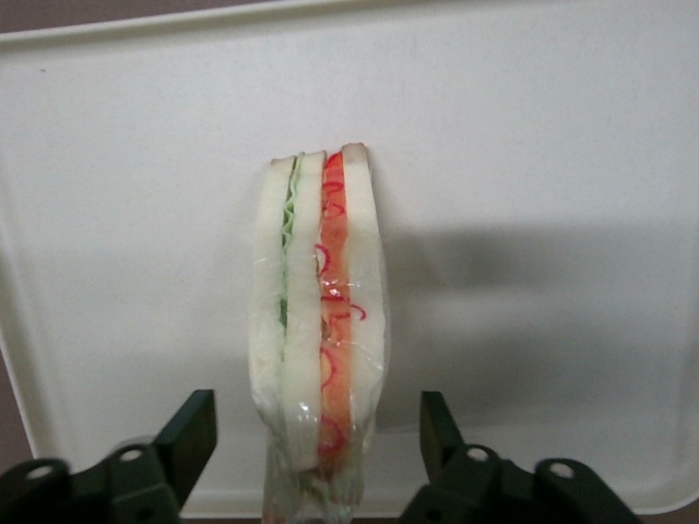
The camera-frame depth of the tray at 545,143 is 7.6 inches.
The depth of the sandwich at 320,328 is 5.7 inches.
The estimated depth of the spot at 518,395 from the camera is 8.8 inches.
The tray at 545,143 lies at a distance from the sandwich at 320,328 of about 5.3 inches.
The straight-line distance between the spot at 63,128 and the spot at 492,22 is 8.3 inches.
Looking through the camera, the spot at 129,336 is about 9.2 inches away.
